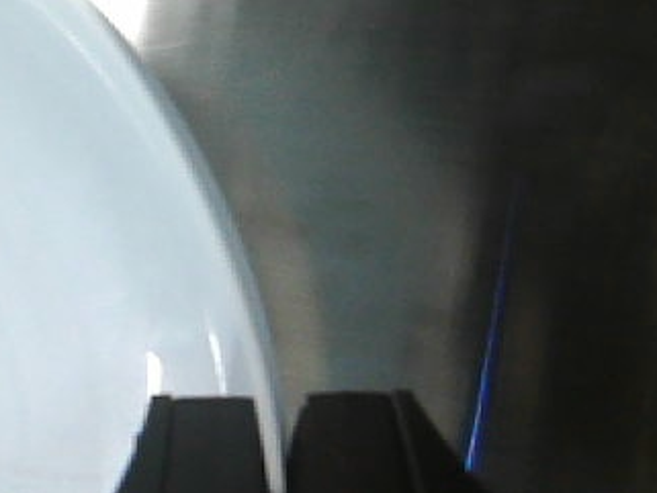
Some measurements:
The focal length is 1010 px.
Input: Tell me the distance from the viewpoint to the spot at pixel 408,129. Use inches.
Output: 8.1 in.
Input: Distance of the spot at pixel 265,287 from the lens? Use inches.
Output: 8.5 in.
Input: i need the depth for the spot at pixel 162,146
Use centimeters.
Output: 13.5 cm.
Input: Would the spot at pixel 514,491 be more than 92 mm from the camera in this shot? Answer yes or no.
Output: Yes.
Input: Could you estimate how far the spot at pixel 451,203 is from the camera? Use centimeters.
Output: 20.5 cm.
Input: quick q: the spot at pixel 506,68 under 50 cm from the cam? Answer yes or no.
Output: Yes.
